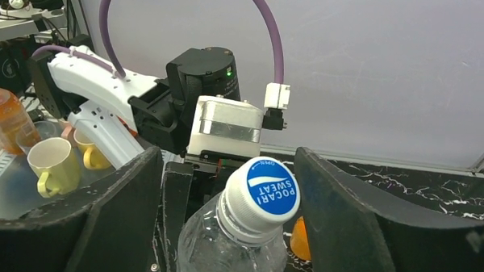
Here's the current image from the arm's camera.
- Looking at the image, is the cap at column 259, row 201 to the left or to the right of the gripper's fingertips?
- Right.
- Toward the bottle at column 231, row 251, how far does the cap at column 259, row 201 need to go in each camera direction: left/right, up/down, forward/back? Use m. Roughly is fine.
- 0.01 m to the left, then 0.03 m down, then 0.03 m forward.
